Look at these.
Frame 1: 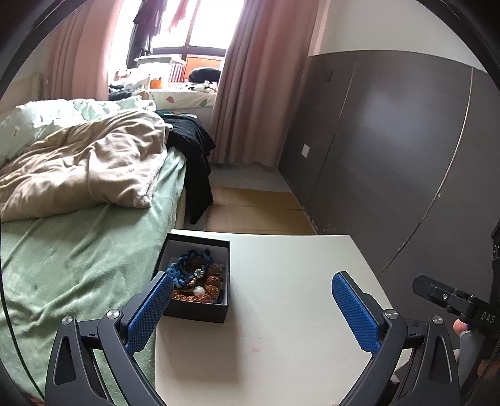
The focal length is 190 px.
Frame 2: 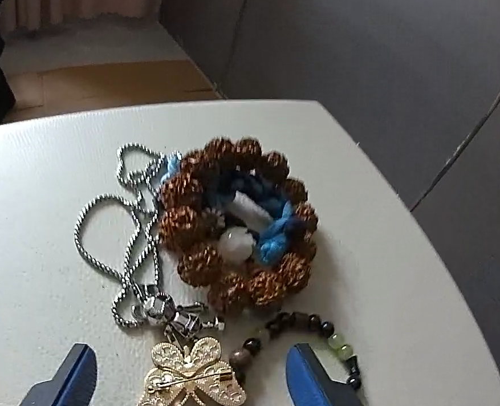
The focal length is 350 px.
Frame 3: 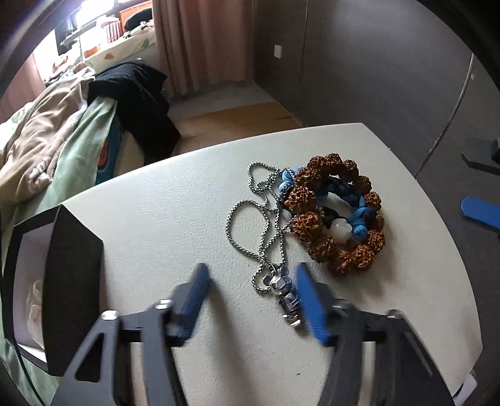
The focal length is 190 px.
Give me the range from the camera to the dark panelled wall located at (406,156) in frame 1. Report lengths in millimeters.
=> 557mm
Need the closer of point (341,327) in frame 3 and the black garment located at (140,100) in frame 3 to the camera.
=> point (341,327) in frame 3
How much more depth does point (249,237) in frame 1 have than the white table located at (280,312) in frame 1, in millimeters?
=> 123mm
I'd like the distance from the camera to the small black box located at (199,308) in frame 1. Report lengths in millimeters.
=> 211mm
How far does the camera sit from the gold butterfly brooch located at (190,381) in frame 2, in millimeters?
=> 118mm
